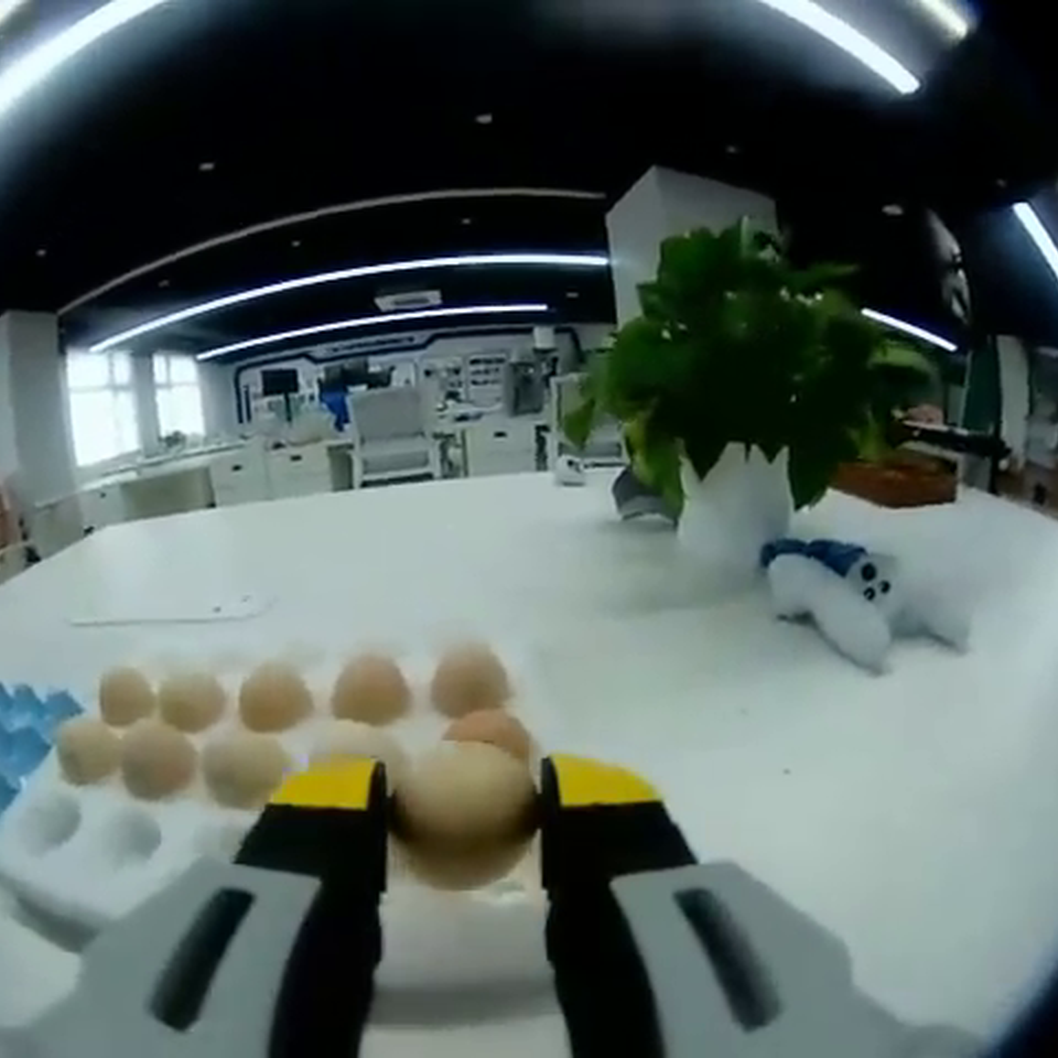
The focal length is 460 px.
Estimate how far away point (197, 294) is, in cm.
396.8
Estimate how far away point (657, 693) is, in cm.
25.6
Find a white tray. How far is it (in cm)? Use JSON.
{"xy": [117, 836], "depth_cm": 12.7}
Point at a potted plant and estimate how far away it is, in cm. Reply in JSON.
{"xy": [750, 380], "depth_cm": 30.2}
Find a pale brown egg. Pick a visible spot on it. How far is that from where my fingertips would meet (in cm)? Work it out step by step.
Where the fingertips would meet: pixel (503, 733), depth ≈ 12.8 cm
Pale brown egg: pixel (470, 677), depth ≈ 21.7 cm
Ahead = object depth − fingertip depth = 21.7 − 12.8 = 8.9 cm
Right of the fingertips ≈ -0.9 cm
Down from the fingertips ≈ 0.9 cm
Distance = √(ahead² + right² + down²) = √(8.9² + (-0.9)² + 0.9²) = 9.0 cm
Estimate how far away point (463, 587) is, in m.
0.443
